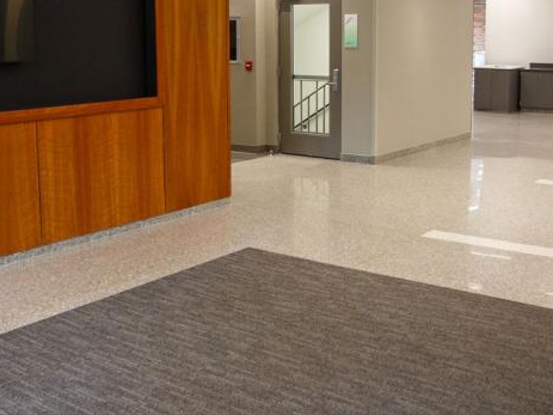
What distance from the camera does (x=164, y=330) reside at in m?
4.38

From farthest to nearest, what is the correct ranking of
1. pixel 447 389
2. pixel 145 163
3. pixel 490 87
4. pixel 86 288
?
pixel 490 87
pixel 145 163
pixel 86 288
pixel 447 389

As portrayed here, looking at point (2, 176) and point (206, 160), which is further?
point (206, 160)

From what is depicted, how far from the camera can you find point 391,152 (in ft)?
32.8

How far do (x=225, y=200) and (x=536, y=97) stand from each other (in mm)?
9807

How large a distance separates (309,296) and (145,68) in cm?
278

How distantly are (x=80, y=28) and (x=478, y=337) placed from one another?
12.6ft

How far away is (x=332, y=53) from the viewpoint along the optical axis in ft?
31.7

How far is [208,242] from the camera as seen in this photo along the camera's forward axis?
617cm

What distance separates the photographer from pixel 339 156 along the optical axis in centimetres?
991

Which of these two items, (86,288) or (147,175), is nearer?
(86,288)

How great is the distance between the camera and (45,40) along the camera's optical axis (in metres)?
5.81

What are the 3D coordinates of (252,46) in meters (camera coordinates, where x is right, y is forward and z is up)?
(-0.31, 10.05, 2.13)

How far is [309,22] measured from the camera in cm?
978

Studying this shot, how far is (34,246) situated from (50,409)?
2503mm

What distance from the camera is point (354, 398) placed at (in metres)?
3.56

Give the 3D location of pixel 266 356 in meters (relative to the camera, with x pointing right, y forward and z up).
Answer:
(-0.04, 4.01, -0.74)

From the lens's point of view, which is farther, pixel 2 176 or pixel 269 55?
pixel 269 55

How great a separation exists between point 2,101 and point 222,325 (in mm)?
2469

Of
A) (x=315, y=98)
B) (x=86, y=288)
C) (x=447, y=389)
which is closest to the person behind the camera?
(x=447, y=389)

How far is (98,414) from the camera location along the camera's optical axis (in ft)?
11.4

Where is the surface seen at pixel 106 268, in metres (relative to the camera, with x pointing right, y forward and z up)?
(-1.18, 5.54, -0.41)

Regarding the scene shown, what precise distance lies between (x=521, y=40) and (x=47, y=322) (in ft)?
43.0
